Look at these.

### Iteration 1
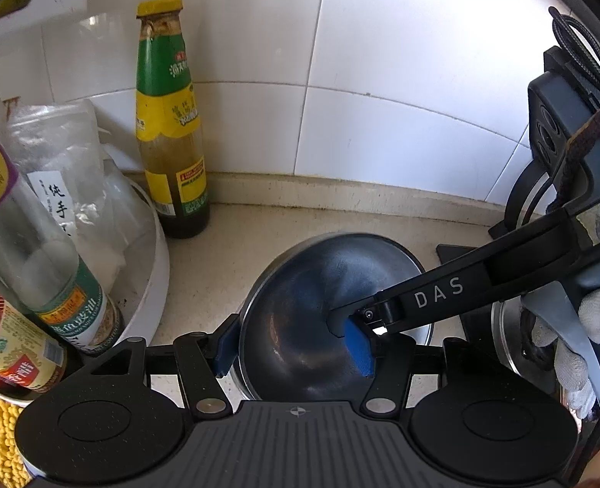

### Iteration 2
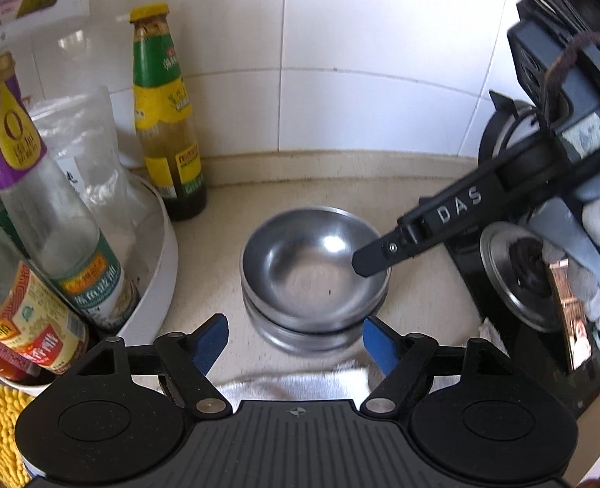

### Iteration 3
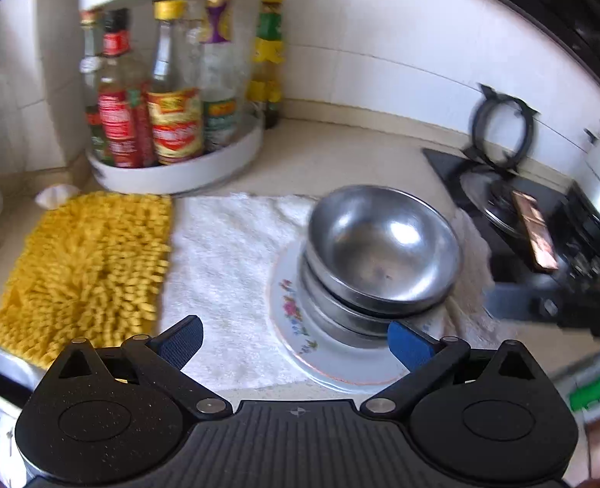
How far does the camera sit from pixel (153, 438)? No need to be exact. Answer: 4 centimeters
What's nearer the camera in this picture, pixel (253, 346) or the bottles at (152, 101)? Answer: pixel (253, 346)
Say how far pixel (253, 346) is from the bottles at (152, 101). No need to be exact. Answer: 31 centimeters
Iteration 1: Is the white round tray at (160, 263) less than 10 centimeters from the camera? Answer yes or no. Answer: no
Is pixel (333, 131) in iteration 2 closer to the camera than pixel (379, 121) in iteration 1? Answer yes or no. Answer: no
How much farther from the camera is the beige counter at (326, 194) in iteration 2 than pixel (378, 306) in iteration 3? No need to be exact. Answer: 22 centimeters
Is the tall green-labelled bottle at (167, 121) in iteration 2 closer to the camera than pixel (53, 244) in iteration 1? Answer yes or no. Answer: no
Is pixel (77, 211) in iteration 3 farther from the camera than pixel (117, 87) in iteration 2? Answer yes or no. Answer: yes
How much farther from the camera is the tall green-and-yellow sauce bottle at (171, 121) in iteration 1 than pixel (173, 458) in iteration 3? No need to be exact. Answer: 18 centimeters
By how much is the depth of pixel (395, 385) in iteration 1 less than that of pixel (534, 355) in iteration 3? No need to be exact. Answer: 20 centimeters
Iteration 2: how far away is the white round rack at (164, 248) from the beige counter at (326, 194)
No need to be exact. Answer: 24 centimeters
